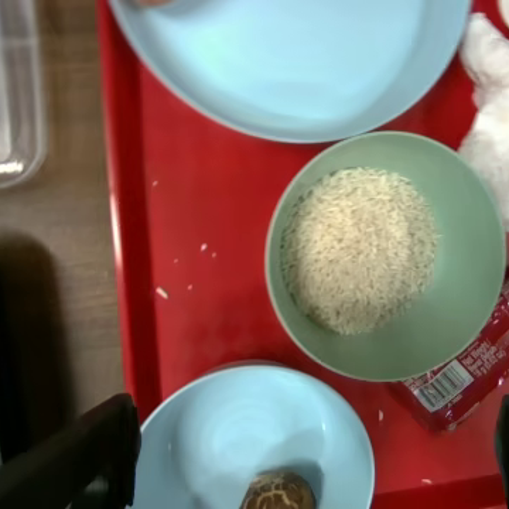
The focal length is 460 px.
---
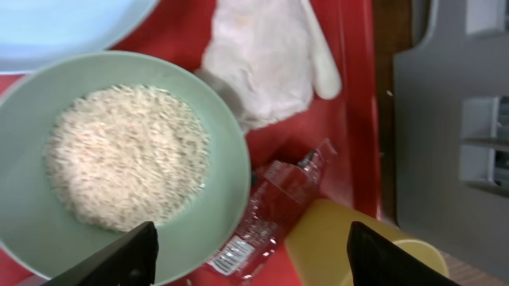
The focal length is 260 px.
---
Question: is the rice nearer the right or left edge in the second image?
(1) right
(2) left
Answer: 2

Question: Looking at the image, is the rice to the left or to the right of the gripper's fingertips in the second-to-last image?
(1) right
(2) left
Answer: 1

